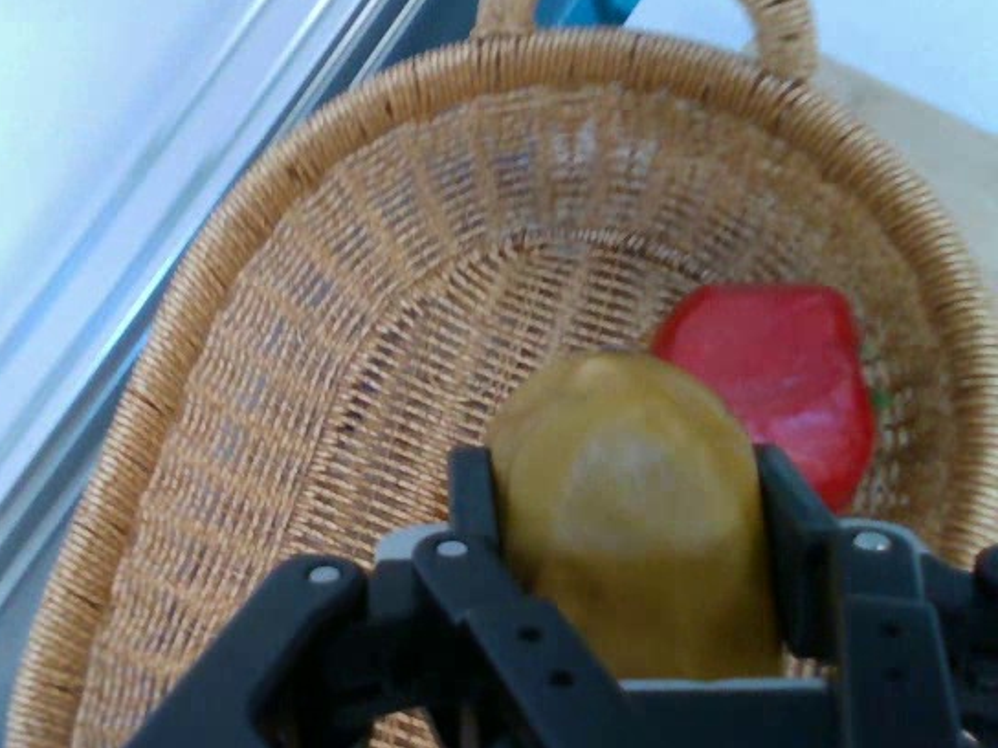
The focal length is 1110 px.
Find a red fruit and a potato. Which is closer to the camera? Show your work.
Red fruit: pixel (778, 371), depth: about 32.5 cm
Potato: pixel (632, 517), depth: about 15.3 cm
Compare the depths: 15.3 < 32.5
Closer: potato
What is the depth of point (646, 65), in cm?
36.4
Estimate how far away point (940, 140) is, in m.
0.410
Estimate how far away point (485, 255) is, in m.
0.426
